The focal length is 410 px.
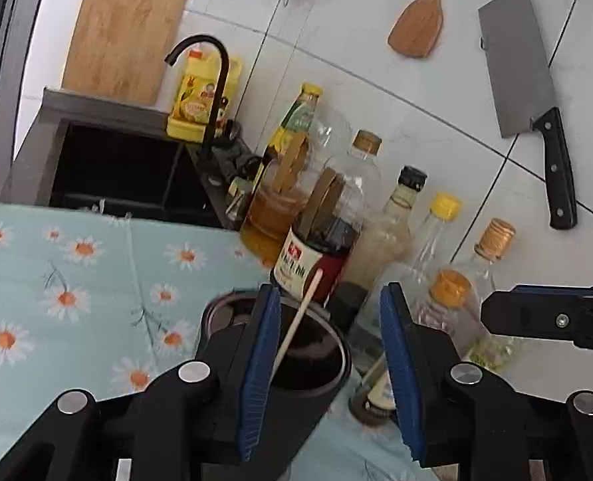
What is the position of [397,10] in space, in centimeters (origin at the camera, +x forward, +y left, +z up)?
(57.2, -15.9, 36.9)

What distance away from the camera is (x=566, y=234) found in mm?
352

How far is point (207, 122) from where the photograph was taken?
1.00 m

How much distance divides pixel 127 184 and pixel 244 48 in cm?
47.0

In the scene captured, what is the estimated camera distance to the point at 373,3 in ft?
2.06

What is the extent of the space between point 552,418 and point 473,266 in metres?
0.35

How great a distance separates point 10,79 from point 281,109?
2.325 feet

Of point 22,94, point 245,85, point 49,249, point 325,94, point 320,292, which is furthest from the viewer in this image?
point 245,85

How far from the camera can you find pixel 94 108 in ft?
2.95

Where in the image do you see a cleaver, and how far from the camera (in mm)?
(527, 89), 375 mm

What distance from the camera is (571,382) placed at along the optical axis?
0.33 meters

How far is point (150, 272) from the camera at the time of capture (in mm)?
535

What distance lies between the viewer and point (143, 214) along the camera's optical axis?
100.6cm

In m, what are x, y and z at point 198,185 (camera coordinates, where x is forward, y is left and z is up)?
(0.856, 0.210, 0.114)

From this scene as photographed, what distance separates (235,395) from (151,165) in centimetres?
100.3

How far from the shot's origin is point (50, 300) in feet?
1.35

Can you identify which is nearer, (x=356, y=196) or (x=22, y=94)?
(x=356, y=196)

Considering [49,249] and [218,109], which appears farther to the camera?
[218,109]
